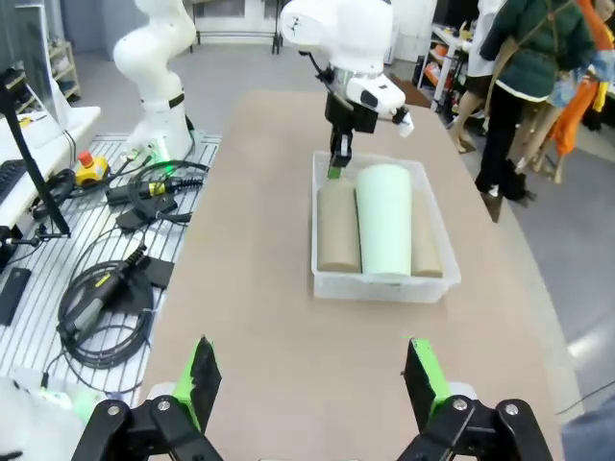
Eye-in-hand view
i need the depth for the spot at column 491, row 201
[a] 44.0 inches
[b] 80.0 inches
[b] 80.0 inches
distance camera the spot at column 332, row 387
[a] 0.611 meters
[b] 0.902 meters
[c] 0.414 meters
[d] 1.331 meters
[c] 0.414 meters
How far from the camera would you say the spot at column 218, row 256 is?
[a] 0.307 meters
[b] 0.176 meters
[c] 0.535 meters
[c] 0.535 meters
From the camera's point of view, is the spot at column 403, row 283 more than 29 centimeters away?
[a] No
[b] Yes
[b] Yes
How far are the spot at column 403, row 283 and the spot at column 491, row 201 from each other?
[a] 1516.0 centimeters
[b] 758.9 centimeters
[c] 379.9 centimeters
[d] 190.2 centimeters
[d] 190.2 centimeters
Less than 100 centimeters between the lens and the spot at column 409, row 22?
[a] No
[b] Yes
[a] No
